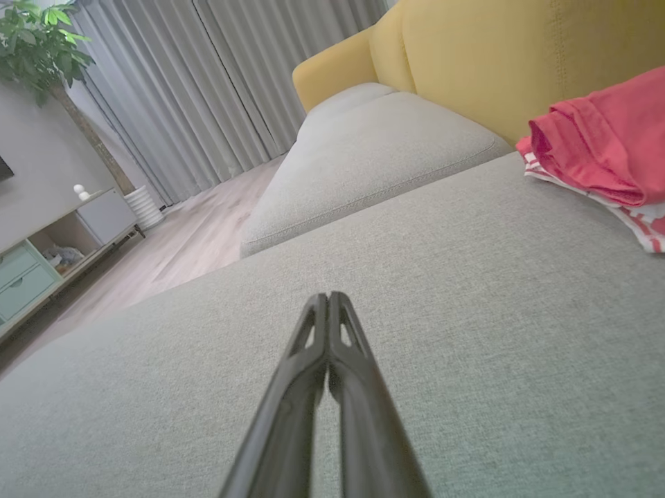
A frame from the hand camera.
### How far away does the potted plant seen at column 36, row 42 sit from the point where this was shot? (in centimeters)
248.5 centimeters

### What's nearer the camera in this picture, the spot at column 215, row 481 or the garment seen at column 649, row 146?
The spot at column 215, row 481

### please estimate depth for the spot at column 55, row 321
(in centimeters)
193.8 centimeters

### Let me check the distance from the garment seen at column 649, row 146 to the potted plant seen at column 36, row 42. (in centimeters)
361.1 centimeters

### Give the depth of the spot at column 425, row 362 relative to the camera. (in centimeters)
19.6 centimeters

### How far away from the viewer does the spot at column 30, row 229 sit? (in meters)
2.336 meters

